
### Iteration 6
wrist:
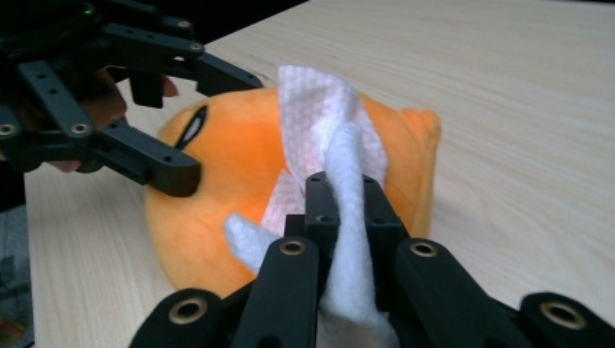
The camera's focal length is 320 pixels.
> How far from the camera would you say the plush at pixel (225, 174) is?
11.6 cm
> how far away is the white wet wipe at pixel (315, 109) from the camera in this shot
12.1 cm
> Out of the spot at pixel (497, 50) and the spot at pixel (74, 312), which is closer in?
The spot at pixel (74, 312)
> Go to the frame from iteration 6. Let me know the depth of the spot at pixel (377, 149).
11.5 cm
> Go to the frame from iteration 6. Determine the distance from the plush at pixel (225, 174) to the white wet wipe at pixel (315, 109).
4.2 cm

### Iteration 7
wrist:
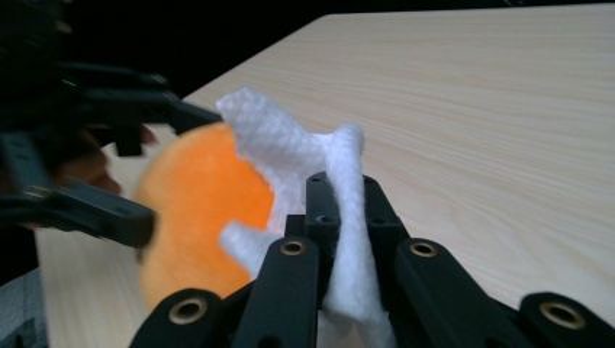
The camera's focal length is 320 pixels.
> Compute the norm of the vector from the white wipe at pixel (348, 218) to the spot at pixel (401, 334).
2.8 cm
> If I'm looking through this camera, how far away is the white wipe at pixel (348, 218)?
8.0 cm
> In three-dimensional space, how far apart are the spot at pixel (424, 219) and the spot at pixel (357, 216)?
14.5 cm
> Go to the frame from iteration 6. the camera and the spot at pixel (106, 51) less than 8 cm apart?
No
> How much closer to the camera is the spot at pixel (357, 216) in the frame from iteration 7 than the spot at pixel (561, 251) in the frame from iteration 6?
8.3 cm
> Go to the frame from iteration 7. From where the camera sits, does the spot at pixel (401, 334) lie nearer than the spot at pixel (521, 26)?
Yes
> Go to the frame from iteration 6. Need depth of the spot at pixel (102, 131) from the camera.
12.4 cm
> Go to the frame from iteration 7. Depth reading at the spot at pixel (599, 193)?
18.5 cm
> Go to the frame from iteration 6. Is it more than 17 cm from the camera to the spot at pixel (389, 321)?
No
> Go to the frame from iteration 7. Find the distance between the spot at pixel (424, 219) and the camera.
20.8 cm
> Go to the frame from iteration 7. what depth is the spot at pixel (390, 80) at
36.3 cm
